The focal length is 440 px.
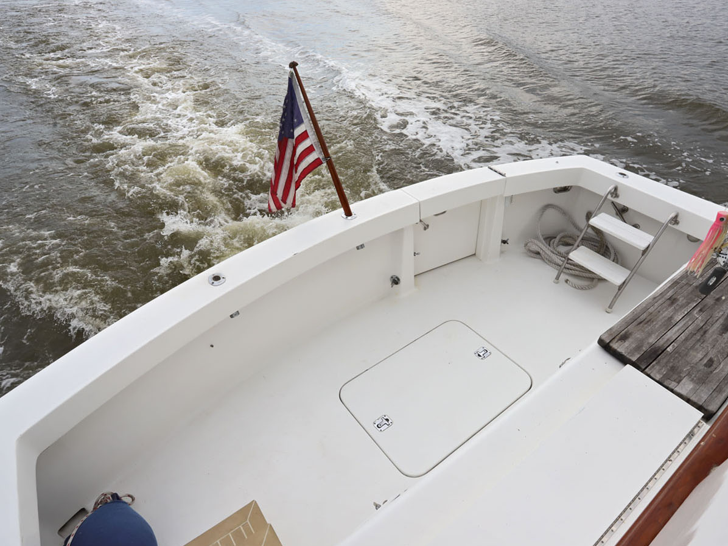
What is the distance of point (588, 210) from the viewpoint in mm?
2576

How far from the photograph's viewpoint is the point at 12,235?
14.9 ft

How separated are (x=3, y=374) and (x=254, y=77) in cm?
650

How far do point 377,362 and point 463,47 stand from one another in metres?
9.55

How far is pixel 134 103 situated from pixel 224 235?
164 inches

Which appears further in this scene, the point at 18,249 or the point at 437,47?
the point at 437,47

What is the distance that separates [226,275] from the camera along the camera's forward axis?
67.3 inches

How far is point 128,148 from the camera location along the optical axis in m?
5.86

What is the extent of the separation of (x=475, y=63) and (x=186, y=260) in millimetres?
7411

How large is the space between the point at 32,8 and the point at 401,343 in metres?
15.8

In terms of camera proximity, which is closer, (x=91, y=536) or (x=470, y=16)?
(x=91, y=536)

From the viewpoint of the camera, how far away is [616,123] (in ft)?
22.8

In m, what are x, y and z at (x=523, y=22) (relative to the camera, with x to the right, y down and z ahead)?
(3.90, -6.13, 10.70)

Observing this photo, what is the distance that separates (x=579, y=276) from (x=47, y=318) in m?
4.09

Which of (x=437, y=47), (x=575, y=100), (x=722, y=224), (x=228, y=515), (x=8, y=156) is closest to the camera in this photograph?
(x=722, y=224)

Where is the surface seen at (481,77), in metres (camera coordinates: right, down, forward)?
(2.26, -3.76, 8.39)

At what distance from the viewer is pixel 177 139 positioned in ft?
19.6

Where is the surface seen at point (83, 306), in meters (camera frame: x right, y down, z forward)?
(-2.41, 0.28, 3.82)

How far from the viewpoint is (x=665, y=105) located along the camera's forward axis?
7268mm

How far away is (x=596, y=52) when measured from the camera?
902 centimetres

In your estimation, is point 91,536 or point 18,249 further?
point 18,249

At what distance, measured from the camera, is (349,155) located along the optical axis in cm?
599

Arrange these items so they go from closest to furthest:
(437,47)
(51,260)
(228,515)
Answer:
(228,515) < (51,260) < (437,47)
